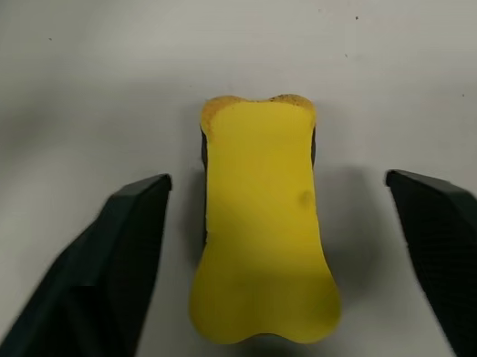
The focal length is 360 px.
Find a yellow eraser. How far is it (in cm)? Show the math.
Position in the image: (264, 281)
Edges: (265, 100), (265, 332)
Span in the image = 332 - 100 = 232 px
Physical span ≈ 6.3 cm
Depth = focal length × physical span / span in the image = 360 × 6.3 / 232 = 9.8 cm
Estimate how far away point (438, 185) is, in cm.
8.2
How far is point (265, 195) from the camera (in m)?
0.097
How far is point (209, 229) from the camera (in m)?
0.094
